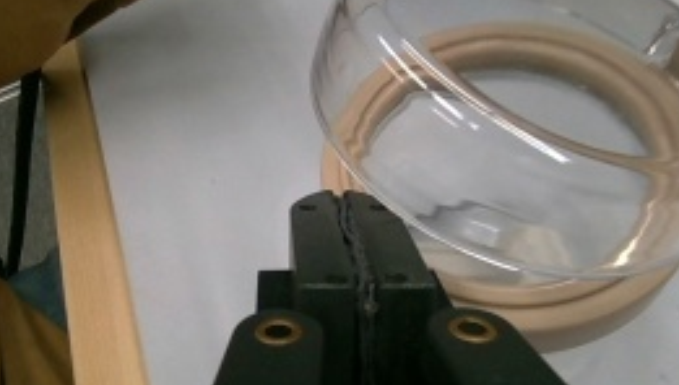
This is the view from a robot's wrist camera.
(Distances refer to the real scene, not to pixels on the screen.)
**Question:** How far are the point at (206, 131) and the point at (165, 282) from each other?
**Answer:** 74 mm

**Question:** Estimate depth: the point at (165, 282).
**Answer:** 221 mm

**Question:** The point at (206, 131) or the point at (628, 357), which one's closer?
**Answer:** the point at (628, 357)

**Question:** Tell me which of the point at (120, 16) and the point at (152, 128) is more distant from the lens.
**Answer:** the point at (120, 16)

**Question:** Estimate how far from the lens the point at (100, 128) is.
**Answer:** 266 mm

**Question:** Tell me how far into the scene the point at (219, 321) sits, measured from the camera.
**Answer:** 211 mm

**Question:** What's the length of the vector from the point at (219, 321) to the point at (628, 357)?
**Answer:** 139 mm

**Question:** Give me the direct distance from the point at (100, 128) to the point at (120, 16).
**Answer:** 76 mm

